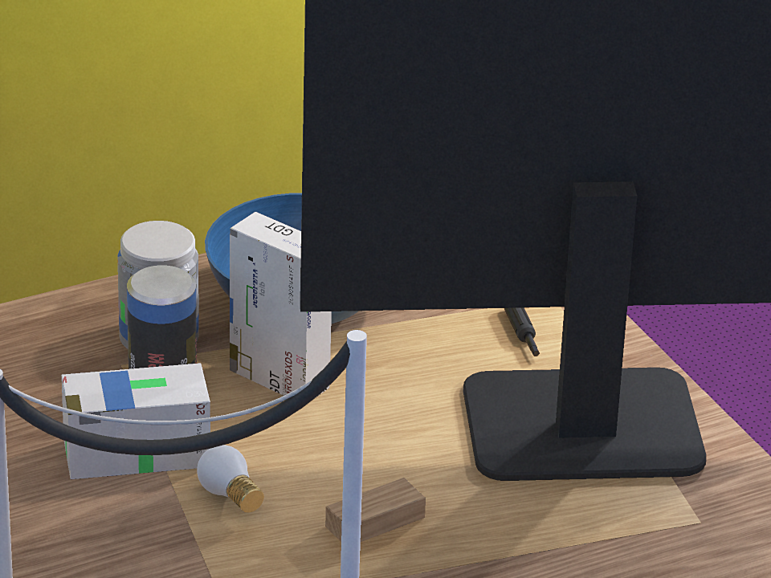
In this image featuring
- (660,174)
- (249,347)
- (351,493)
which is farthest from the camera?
(249,347)

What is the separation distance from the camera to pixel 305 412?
2.959m

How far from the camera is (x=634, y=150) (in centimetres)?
277.9

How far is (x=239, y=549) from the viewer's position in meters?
2.779

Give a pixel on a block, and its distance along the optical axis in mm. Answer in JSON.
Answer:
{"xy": [381, 510], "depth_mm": 2793}

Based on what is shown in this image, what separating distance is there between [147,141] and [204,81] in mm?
91

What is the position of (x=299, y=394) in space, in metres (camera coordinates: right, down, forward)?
(-0.068, 0.084, 2.445)

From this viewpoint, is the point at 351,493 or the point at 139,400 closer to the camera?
the point at 351,493

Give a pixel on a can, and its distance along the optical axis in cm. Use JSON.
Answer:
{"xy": [161, 318], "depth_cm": 290.4}

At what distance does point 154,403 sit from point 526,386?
38.4cm

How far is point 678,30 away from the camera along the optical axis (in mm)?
2714

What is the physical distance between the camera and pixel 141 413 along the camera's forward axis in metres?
2.831

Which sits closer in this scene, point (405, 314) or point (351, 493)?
point (351, 493)

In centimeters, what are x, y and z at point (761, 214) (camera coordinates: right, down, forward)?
(34.7, -6.9, 282.8)

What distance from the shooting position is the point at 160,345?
2922 mm

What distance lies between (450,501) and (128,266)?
402mm

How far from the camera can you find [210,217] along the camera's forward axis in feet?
11.388

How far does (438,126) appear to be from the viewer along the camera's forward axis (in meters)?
2.749

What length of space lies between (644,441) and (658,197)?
9.98 inches
